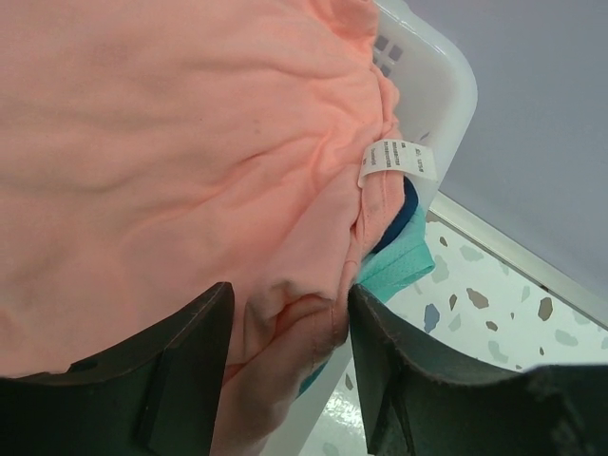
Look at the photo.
The real-world distance between the navy blue shirt at pixel <408, 203> and the spot at <509, 152> is approximately 14 centimetres.
From the lens, the teal shirt at pixel <394, 271> is about 15 centimetres away.
The white bin at pixel <446, 85> sits 20 centimetres from the camera.
The actual distance between the salmon-pink shirt at pixel <191, 142> and the white bin at pixel <446, 85> is close to 14 centimetres.
The depth of the salmon-pink shirt at pixel <191, 142> is 17 centimetres.
From where the picture was taken, the navy blue shirt at pixel <408, 203> is about 16 centimetres away.
Between the spot at <126, 312> and the spot at <401, 80>, the lens is nearest to the spot at <126, 312>.
